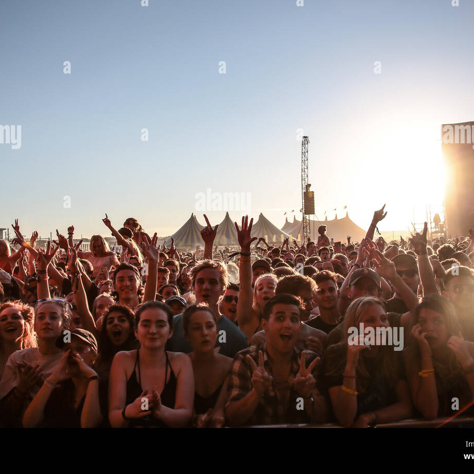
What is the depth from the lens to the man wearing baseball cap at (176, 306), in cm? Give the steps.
Edges: (170, 296), (183, 312)
Actual size across the line of sight ≈ 19.7 cm
Size in the image = √((183 − 170)² + (312 − 296)²) = 21 px
Focal length ≈ 420 px
Depth = focal length × actual size / size in the image = 420 × 19.7 / 21 = 394.0 cm
